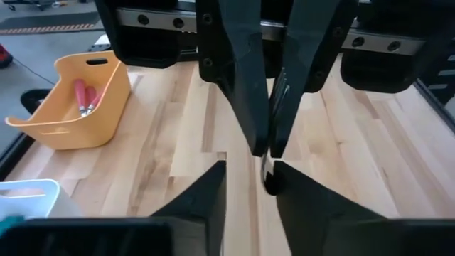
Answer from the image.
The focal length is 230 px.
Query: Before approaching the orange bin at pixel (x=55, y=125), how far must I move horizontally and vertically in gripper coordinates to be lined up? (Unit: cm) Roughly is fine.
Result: left by 27, down by 5
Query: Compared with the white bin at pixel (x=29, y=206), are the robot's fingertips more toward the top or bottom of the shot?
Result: top
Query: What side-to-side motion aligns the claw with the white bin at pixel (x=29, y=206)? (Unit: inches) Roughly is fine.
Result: left by 11
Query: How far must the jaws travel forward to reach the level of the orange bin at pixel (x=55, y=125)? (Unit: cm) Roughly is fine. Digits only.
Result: 22
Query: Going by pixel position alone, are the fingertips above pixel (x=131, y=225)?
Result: yes
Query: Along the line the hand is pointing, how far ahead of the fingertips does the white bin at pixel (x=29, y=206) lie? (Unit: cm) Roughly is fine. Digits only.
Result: 15
